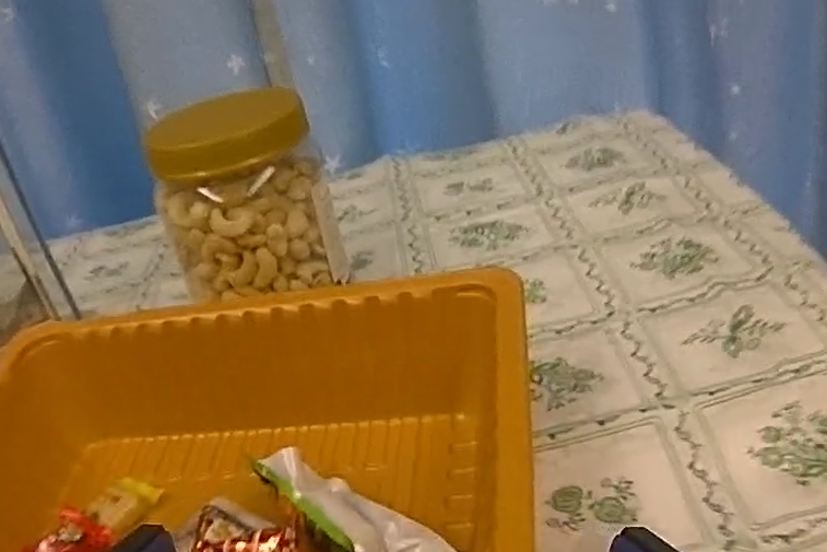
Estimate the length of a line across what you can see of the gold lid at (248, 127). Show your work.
Real size: about 9.0 cm
Edge pixels: (145, 153), (305, 114)
Size in the image = sqrt((305 - 145)^2 + (153 - 114)^2) = 165 px
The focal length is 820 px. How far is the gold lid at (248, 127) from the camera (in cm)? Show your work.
Depth = focal length * real size / size in the image = 820 * 9.0 / 165 = 44.7 cm
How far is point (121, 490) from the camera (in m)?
0.387
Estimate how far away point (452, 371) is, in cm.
38.5
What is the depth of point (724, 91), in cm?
79.1
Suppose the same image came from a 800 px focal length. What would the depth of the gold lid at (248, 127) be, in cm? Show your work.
Depth = focal length * real size / size in the image = 800 * 9.0 / 165 = 43.6 cm
